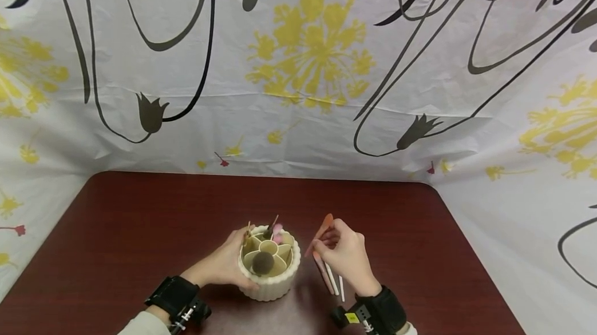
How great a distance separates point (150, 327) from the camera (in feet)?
1.10

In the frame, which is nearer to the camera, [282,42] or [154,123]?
[282,42]

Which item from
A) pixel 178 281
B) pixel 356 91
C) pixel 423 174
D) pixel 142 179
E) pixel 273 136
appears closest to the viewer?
pixel 178 281

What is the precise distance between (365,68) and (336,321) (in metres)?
0.48

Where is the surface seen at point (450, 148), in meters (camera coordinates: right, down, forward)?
(0.374, -0.051, 0.702)

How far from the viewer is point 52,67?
1.467ft

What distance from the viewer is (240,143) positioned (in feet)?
2.21

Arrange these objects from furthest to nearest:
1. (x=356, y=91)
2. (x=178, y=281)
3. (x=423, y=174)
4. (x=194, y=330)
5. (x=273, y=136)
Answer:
(x=423, y=174), (x=273, y=136), (x=356, y=91), (x=194, y=330), (x=178, y=281)

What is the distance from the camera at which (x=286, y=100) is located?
0.59 m

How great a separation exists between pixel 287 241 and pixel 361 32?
0.43 meters

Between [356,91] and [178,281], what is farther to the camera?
[356,91]

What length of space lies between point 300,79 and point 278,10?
0.14 m

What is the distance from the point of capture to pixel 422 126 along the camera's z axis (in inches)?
24.28

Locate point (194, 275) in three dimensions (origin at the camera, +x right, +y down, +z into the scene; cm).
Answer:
(-16.8, 19.2, 41.7)

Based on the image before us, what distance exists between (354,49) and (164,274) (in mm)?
623

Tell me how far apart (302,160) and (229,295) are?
0.40m

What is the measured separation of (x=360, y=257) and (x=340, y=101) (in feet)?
1.15

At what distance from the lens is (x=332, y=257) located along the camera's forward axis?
0.41 m

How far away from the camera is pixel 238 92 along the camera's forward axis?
562 mm

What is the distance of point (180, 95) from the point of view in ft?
1.72

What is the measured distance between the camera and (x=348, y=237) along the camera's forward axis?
41.5cm

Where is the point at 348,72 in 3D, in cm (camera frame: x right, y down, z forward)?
(9.5, -20.2, 52.9)

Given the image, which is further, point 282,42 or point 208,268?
point 282,42
